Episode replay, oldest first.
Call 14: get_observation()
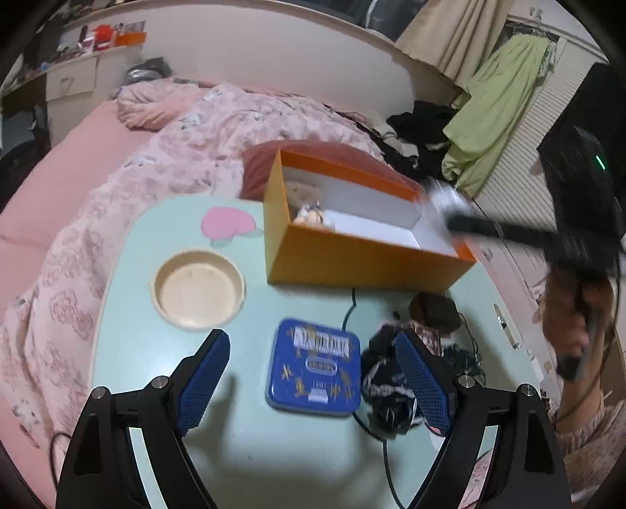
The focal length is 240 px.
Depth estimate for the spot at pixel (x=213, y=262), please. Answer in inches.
8.1
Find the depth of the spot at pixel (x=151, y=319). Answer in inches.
5.8
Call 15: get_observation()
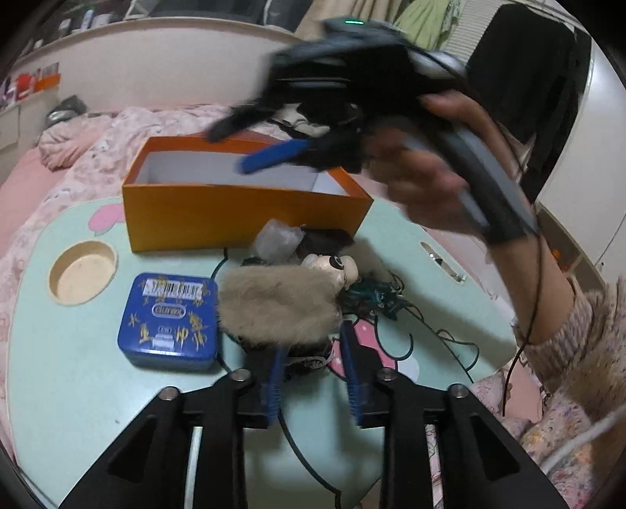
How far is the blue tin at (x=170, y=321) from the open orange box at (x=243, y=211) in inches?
4.4
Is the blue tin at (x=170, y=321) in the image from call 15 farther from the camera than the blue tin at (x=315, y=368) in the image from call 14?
No.
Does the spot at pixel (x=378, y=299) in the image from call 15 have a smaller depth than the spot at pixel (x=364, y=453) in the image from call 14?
No.
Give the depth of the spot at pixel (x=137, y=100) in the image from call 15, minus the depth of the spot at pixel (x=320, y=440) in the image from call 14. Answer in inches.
25.6
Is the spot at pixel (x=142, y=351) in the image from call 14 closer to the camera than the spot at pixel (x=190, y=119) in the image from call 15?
Yes.
